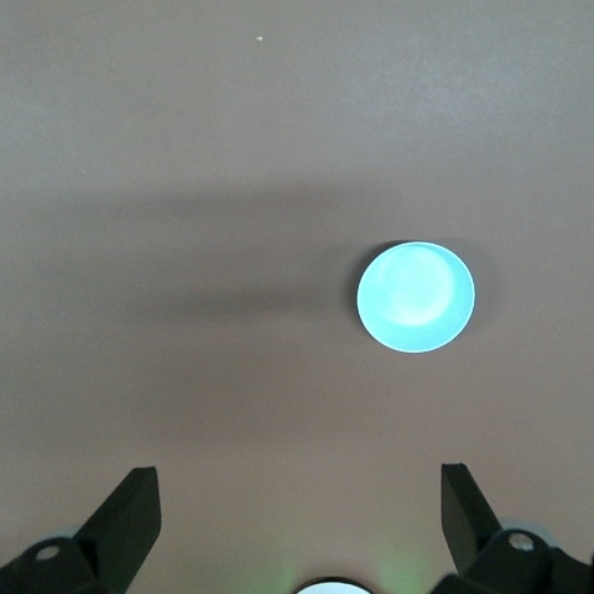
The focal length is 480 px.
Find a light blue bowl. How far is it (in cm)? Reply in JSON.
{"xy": [416, 293], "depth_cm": 53.6}
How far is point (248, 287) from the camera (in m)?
0.544
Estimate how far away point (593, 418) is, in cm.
57.9
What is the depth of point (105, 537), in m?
0.114
